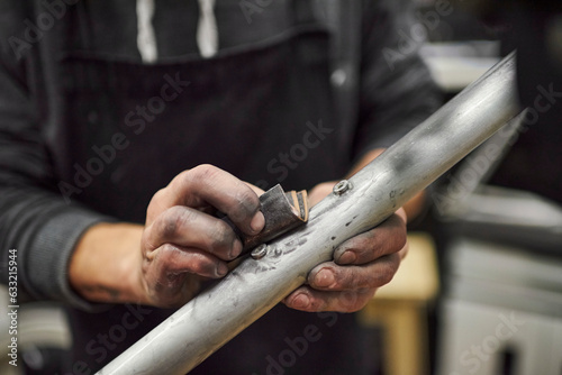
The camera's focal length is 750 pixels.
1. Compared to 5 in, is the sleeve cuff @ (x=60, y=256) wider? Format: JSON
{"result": false}
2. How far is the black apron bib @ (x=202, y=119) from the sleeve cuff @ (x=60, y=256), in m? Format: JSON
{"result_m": 0.192}
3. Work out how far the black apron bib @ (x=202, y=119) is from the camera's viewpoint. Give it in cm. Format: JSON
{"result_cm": 73.7}
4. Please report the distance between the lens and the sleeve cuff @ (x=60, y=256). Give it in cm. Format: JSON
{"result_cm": 64.7}
